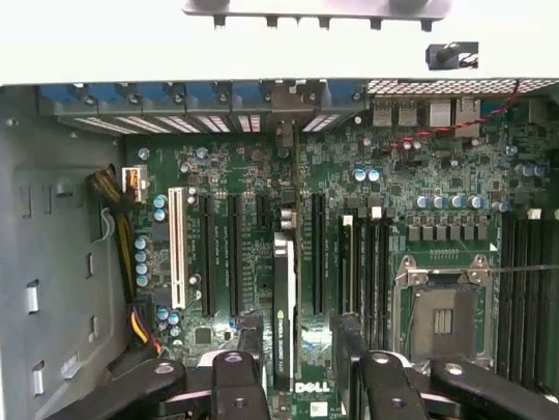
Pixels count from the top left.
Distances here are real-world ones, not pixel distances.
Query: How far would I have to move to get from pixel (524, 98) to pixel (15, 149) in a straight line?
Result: approximately 11.8 inches
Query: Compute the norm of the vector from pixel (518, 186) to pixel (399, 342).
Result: approximately 5.8 inches
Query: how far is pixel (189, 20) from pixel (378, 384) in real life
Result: approximately 11.5 inches
